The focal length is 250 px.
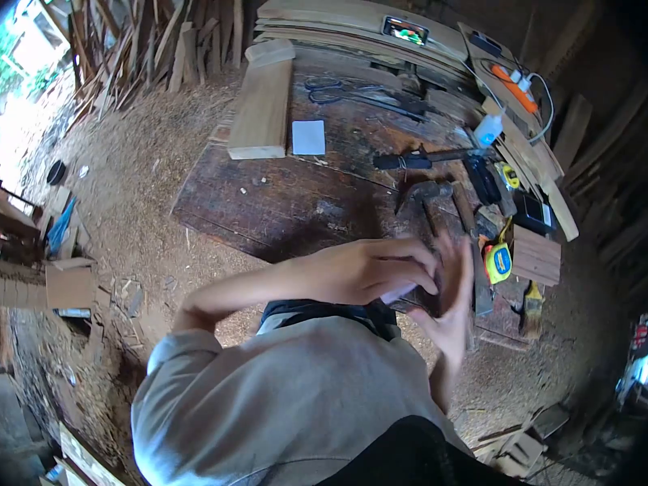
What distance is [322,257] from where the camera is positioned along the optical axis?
26.0cm

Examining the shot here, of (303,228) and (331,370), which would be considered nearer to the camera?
(331,370)

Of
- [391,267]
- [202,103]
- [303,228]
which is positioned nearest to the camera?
[391,267]

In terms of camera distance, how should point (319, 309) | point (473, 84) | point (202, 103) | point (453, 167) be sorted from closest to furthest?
point (453, 167), point (319, 309), point (473, 84), point (202, 103)

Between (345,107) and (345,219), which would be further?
(345,107)

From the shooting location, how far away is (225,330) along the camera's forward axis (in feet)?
3.880

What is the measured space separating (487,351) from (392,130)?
148.1 cm

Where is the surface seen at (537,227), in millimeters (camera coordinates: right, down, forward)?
(474, -36, 395)

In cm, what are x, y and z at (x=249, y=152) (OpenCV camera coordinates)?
(-12.7, -15.7, 39.2)

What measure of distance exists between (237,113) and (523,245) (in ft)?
1.987

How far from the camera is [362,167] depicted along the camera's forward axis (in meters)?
0.432

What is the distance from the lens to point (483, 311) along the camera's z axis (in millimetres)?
374

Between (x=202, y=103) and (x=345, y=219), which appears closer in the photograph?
(x=345, y=219)

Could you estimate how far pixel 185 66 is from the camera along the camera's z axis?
4.531 feet

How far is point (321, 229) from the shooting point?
1.324 ft

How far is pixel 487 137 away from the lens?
433 millimetres

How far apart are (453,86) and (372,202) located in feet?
2.166

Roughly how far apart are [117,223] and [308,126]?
154.1cm

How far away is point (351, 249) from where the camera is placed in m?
0.236

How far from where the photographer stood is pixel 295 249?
39.6cm

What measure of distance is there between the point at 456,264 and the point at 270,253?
0.921ft

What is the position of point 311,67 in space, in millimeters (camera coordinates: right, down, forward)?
(-25, -436, 504)

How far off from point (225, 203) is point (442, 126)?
49.0 centimetres
